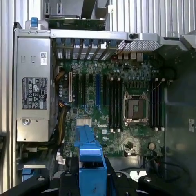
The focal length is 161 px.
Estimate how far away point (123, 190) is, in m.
0.084
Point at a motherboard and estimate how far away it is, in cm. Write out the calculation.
Position in the image: (110, 102)
Endpoints: (110, 60), (113, 156)
Size in pixels = sqrt((113 - 110)^2 + (156 - 60)^2) = 96 px
True size ≈ 28.9 cm
Distance from the camera = focal length * true size / size in pixels = 161 * 28.9 / 96 = 48.5 cm
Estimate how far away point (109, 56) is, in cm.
43.5
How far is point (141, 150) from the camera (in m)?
0.488
